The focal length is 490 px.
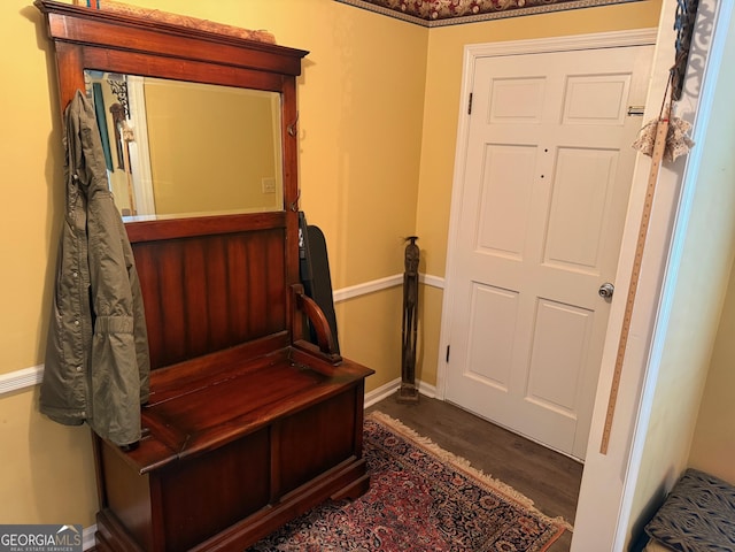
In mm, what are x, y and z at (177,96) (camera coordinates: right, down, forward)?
(-679, -642, 1764)

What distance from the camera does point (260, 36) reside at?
6.33ft

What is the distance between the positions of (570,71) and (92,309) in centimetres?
226

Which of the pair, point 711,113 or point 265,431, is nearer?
point 711,113

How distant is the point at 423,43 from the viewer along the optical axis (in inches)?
109

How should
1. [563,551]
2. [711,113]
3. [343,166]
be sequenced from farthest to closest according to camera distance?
[343,166]
[563,551]
[711,113]

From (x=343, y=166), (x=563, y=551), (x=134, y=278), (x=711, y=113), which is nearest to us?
(x=711, y=113)

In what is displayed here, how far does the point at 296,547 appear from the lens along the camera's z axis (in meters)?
1.95

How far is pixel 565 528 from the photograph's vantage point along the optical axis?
6.91 feet

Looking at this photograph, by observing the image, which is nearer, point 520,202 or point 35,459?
point 35,459

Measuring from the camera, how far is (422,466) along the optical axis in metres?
2.46

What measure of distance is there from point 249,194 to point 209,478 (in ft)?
3.54

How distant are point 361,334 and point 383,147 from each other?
3.49 feet

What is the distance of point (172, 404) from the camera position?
1.79m

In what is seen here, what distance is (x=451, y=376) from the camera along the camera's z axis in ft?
10.1

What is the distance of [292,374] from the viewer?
6.80ft

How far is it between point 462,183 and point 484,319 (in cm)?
79

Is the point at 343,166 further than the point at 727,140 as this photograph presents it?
Yes

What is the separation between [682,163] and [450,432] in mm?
1973

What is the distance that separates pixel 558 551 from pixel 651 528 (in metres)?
0.52

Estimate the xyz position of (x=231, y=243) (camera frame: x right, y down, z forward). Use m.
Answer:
(-0.54, -0.13, 1.98)

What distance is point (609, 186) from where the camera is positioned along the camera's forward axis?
229 centimetres

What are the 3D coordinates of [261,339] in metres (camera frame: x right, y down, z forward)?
(-0.46, 0.28, 2.14)
